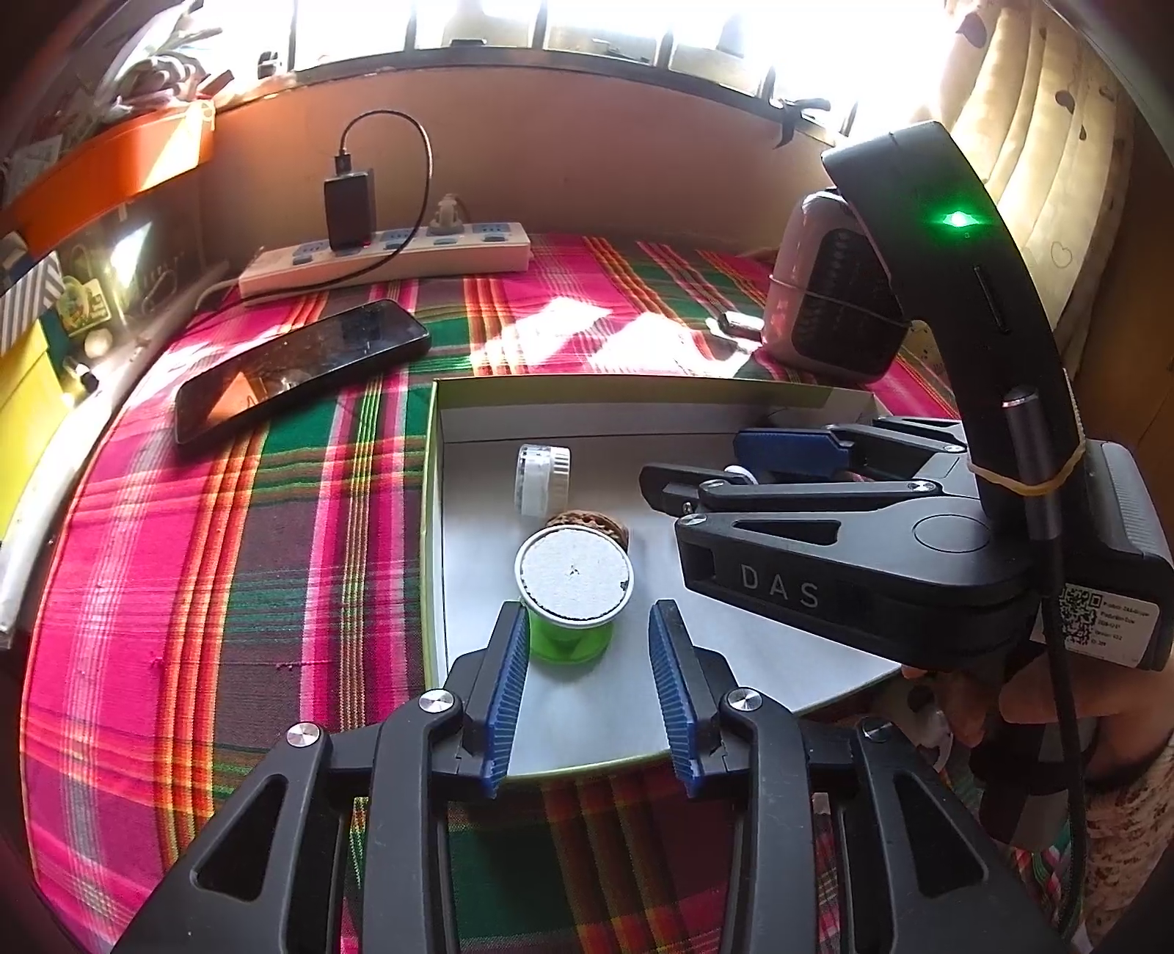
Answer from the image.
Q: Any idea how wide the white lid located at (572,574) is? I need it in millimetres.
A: Roughly 33 mm
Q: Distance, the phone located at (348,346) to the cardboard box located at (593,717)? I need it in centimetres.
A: Roughly 22.9 cm
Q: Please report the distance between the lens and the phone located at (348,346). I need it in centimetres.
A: Roughly 22.3 cm
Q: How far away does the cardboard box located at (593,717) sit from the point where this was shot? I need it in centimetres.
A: Roughly 12.9 cm
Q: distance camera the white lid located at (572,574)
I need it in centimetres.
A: Roughly 12.5 cm
